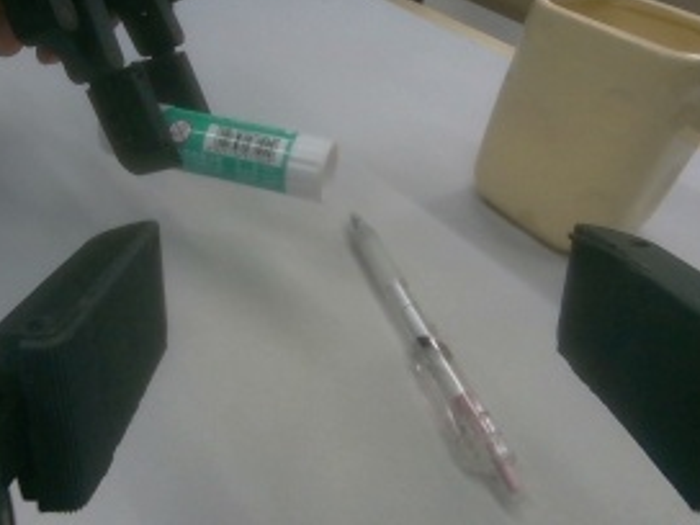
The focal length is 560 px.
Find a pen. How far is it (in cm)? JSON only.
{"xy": [482, 454], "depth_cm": 19.5}
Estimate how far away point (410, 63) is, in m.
0.476
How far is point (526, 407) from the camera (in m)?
0.213
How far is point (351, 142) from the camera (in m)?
0.355
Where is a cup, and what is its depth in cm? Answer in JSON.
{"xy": [626, 68], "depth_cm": 23.1}
